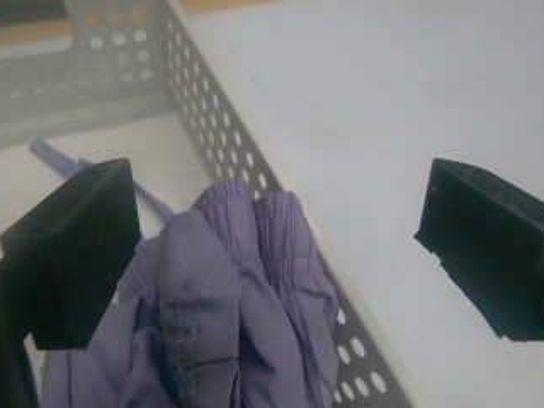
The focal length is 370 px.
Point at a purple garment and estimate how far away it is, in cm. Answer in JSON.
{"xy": [298, 279], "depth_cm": 14.6}
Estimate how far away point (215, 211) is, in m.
0.150
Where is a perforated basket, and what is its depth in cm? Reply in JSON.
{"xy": [133, 72], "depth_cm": 27.6}
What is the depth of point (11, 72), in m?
0.238
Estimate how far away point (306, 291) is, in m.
0.146
